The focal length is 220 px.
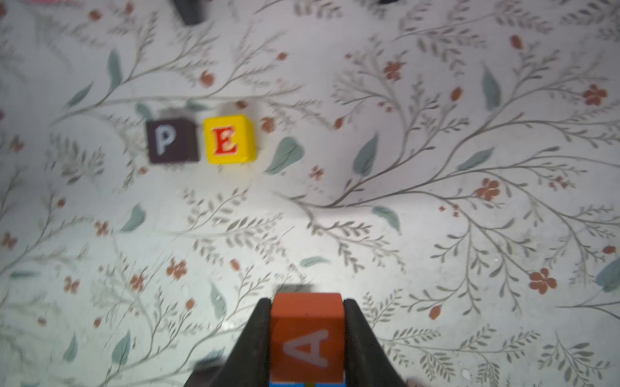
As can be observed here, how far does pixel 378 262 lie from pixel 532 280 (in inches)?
4.45

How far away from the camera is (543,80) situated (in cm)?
15.1

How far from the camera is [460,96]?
155 millimetres

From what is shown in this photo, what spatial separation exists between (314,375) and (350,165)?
4.69 inches

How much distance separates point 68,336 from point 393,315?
10.66 inches

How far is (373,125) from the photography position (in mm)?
159

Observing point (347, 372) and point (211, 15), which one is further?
point (211, 15)

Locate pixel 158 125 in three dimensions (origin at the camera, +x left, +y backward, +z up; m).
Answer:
(0.105, -0.152, 0.043)

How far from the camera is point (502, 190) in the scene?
157 mm

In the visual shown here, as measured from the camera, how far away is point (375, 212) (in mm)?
163

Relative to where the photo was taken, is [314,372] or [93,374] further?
[93,374]

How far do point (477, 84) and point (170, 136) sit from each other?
0.219m

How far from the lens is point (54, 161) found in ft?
0.572

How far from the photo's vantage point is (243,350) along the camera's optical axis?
0.067 m

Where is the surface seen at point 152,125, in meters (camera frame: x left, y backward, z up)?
(0.109, -0.153, 0.043)

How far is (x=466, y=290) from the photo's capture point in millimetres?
164

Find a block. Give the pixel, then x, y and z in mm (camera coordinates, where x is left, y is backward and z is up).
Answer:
[307,335], at (0, -80, -50)

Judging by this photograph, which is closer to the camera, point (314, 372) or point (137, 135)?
point (314, 372)
